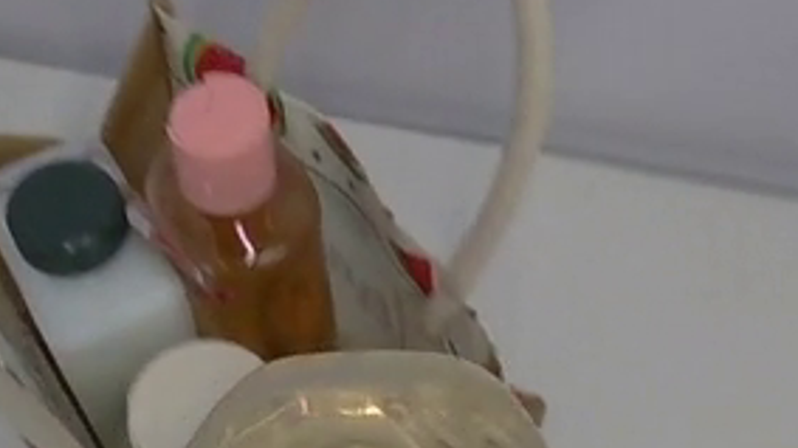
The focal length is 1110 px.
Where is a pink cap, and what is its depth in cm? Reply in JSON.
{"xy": [221, 136], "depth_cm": 31.9}
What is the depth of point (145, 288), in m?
0.341
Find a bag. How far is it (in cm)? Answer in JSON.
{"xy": [396, 297], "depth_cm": 36.2}
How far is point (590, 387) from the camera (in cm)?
51.0
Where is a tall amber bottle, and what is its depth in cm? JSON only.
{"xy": [235, 204], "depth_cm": 33.1}
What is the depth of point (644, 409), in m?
0.506
